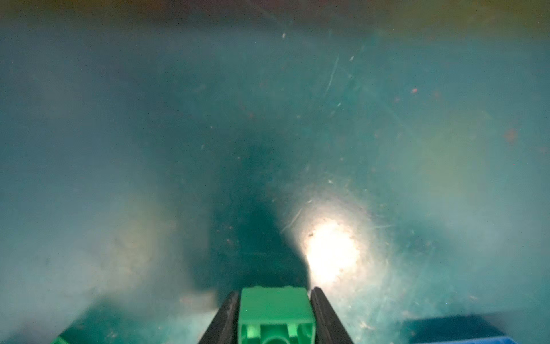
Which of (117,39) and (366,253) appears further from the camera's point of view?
(366,253)

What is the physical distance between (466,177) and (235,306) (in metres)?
0.12

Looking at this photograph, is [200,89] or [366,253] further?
[366,253]

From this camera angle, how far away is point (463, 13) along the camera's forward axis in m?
0.08

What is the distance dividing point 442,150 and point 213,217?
0.11 meters

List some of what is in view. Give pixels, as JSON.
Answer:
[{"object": "green lego", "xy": [275, 313]}]

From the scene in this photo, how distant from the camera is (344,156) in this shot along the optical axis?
0.09m

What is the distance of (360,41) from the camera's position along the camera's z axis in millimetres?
81

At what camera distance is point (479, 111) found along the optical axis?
0.09 m

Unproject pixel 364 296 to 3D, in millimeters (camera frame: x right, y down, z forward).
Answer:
(52, 57, 107)

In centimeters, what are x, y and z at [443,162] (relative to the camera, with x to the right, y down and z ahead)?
(8.5, -1.1, 9.4)

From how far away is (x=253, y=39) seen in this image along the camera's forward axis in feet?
0.26

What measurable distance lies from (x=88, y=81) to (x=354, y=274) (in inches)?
5.84

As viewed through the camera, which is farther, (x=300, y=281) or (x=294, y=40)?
(x=300, y=281)

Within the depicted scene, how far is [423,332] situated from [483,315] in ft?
0.12

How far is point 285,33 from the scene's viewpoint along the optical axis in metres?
0.08

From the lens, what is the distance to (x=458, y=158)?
0.308 ft

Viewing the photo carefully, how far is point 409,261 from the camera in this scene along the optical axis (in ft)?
0.34
